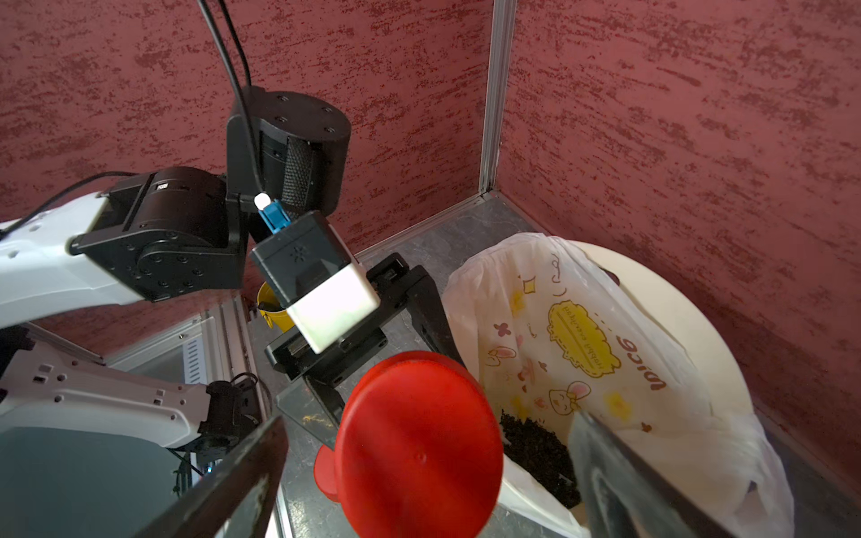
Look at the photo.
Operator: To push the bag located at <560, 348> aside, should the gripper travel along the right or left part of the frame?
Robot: right
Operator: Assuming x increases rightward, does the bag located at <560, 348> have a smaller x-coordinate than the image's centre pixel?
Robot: no
